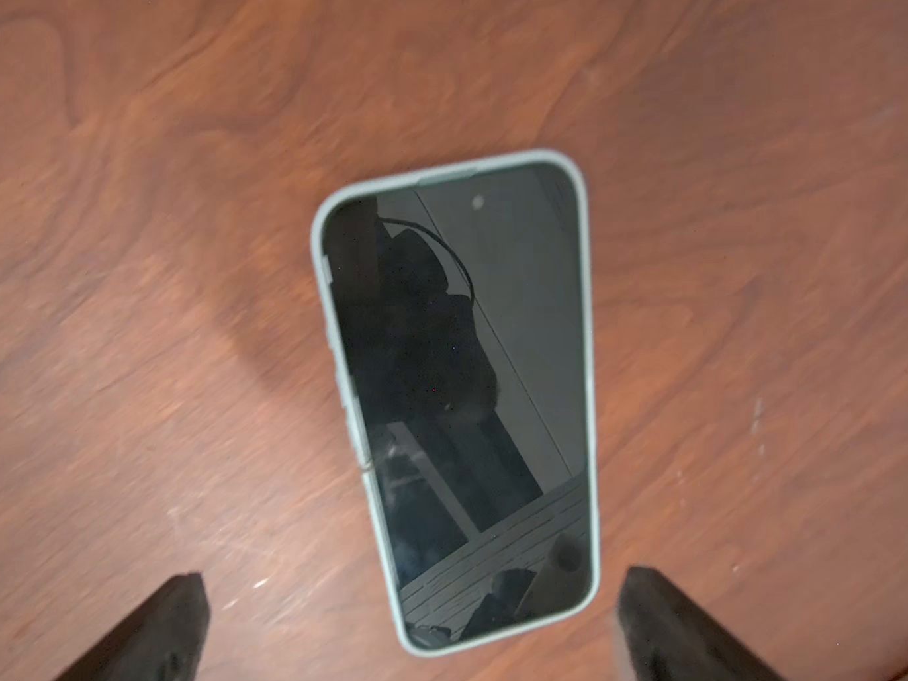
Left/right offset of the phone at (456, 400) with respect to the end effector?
Right by 0.012 m
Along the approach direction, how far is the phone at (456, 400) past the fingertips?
0.050 m
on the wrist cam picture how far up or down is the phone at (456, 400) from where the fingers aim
Up by 0.009 m
